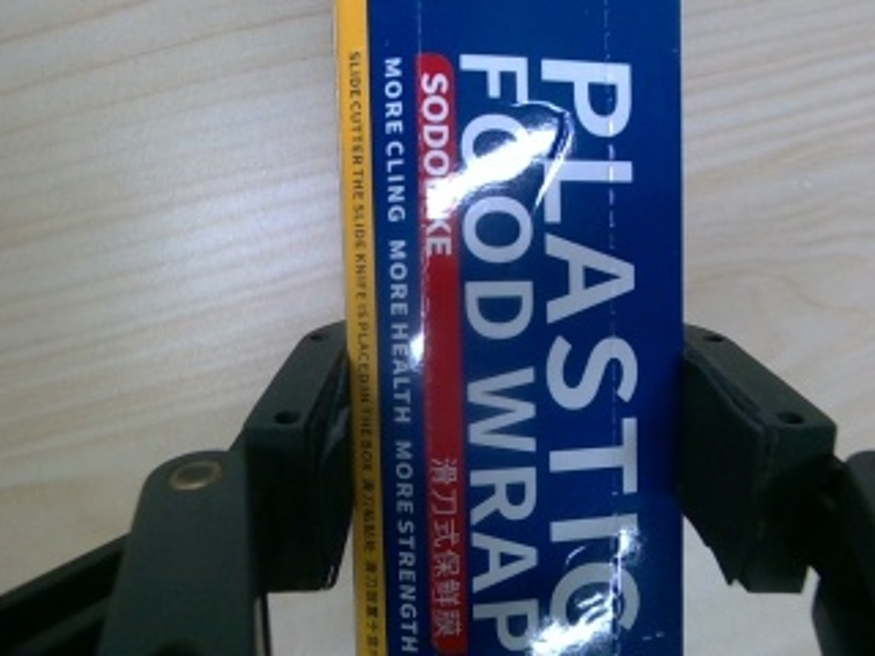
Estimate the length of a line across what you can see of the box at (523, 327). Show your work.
Actual span ≈ 4.9 cm
Opposite edges: (348, 327), (679, 327)
Span in pixels = 679 - 348 = 331 px
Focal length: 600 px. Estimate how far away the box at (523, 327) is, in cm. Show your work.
Depth = focal length * actual span / span in pixels = 600 * 4.9 / 331 = 8.9 cm
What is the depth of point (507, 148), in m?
0.085
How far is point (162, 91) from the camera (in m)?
0.148
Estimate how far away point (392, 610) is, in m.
0.086
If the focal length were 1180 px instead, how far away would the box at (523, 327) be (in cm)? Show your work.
Depth = focal length * actual span / span in pixels = 1180 * 4.9 / 331 = 17.5 cm
